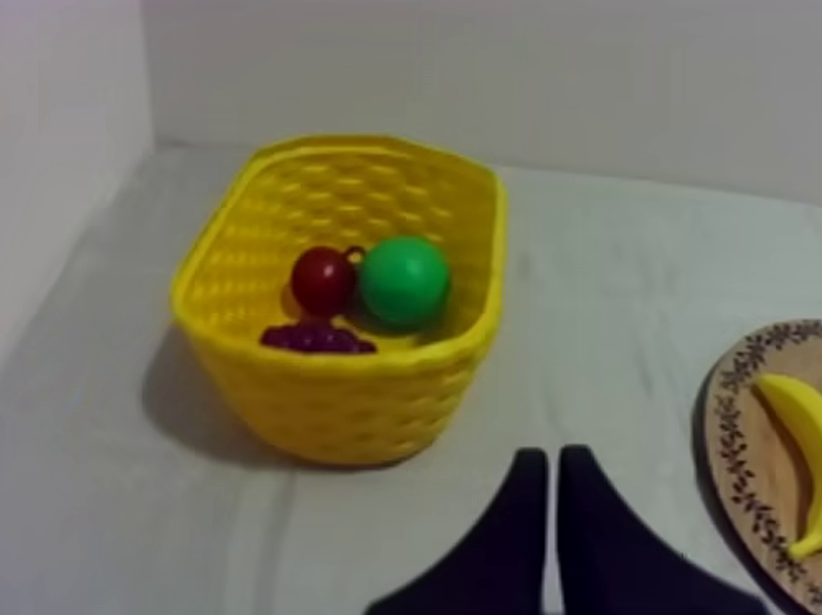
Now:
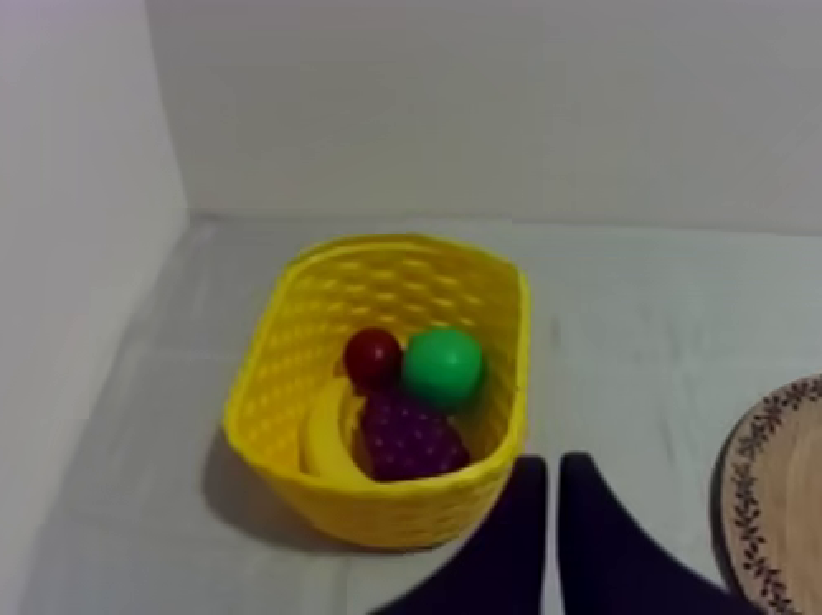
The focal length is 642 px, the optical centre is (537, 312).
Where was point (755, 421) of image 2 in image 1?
[737, 357]
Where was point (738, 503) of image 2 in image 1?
[723, 435]
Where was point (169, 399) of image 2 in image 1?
[113, 310]
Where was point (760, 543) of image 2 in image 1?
[748, 477]
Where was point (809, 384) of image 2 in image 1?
[792, 328]
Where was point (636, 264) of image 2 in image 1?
[610, 208]
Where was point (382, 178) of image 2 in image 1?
[353, 110]
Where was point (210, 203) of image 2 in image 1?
[175, 132]
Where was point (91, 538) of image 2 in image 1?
[14, 447]
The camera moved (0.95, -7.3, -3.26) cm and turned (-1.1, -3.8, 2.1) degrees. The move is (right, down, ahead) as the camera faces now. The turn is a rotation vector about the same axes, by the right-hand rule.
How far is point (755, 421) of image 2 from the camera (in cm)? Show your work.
Match in image 1: (737, 357)
Lens distortion: too large to triangulate
Estimated depth ≈ 51.7 cm
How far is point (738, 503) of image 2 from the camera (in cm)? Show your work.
Match in image 1: (723, 435)
Lens distortion: too large to triangulate
Estimated depth ≈ 45.5 cm
